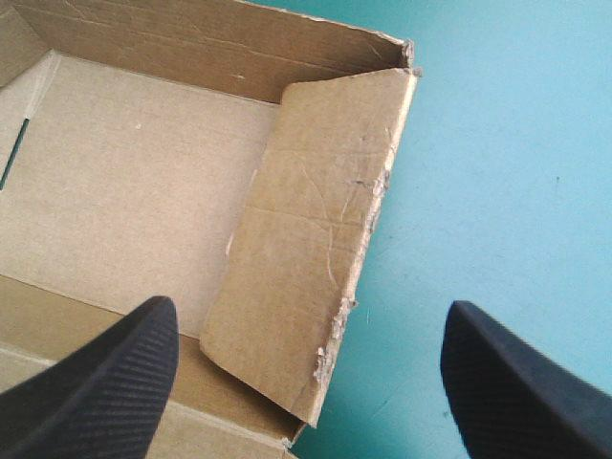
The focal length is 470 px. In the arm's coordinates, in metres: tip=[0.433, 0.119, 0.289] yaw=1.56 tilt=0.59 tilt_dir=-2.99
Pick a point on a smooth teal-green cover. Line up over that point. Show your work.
Smooth teal-green cover: pixel (495, 220)
Going straight down, the gripper lands at: (328, 324)
Error right in the picture ≈ 0.108 m
Error up in the picture ≈ 0.069 m
Picture right, in the arm's axes = (cos(yaw), sin(yaw)) = (cos(1.56), sin(1.56)) = (0.011, 1.000)
Picture up, in the arm's axes = (-sin(yaw), cos(yaw)) = (-1.000, 0.011)
Move = error right × picture right + error up × picture up = 0.108 × (0.011, 1.000) + 0.069 × (-1.000, 0.011) = (-0.068, 0.109) m
Target = tip + move = (0.433, 0.119) + (-0.068, 0.109) = (0.365, 0.228) m
Length of the move = √((-0.068)² + 0.109²) = 0.128 m
Lined up before moving (within 0.02 m)? 0.128 ≥ 0.02, so no
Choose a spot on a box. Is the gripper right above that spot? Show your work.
Box: pixel (198, 148)
Going straight down, the gripper lands at: (328, 324)
Error right in the picture ≈ -0.101 m
Error up in the picture ≈ 0.120 m
Picture right, in the arm's axes = (cos(yaw), sin(yaw)) = (cos(1.56), sin(1.56)) = (0.011, 1.000)
Picture up, in the arm's axes = (-sin(yaw), cos(yaw)) = (-1.000, 0.011)
Move = error right × picture right + error up × picture up = -0.101 × (0.011, 1.000) + 0.120 × (-1.000, 0.011) = (-0.121, -0.100) m
Target = tip + move = (0.433, 0.119) + (-0.121, -0.100) = (0.312, 0.019) m
Length of the move = √((-0.121)² + (-0.100)²) = 0.157 m
Lined up (within 0.02 m)? 0.157 ≥ 0.02, so no
